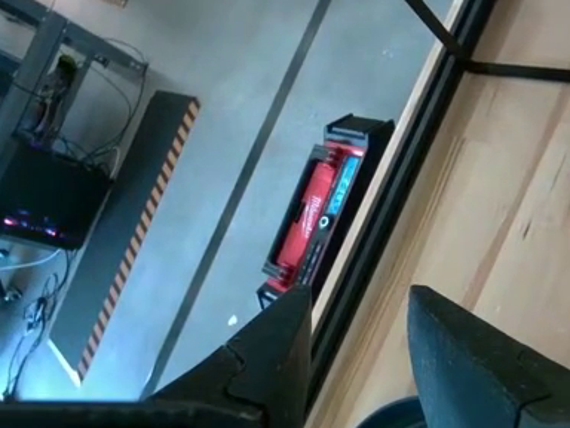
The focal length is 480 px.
Operator: depth from camera for the spot at pixel (115,369)
I need it in m.
Robot: 2.27
Operator: ok so the spot at pixel (198,326) and the spot at pixel (119,182), which one is further away from the camera in this shot
Robot: spot at pixel (119,182)
Operator: How much farther from the viewer is the spot at pixel (66,9) than the spot at pixel (480,118), in m?
Robot: 3.92
